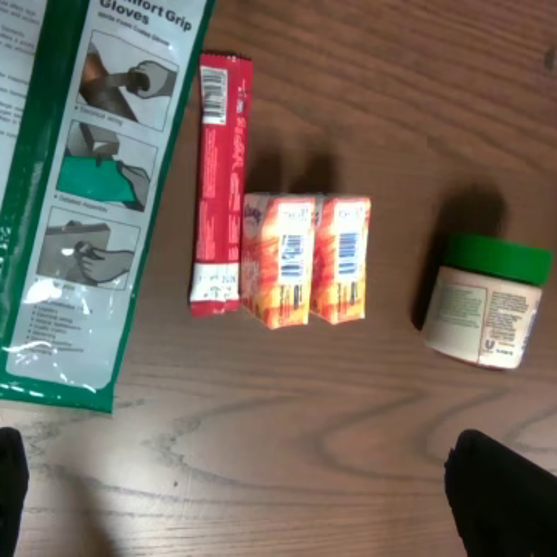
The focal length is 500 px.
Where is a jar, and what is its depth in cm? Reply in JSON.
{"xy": [492, 279], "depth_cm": 32.2}
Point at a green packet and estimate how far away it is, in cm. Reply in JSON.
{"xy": [51, 82], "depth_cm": 26.0}
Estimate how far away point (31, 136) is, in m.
0.263
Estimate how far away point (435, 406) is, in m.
0.403
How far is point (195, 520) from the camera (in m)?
0.358
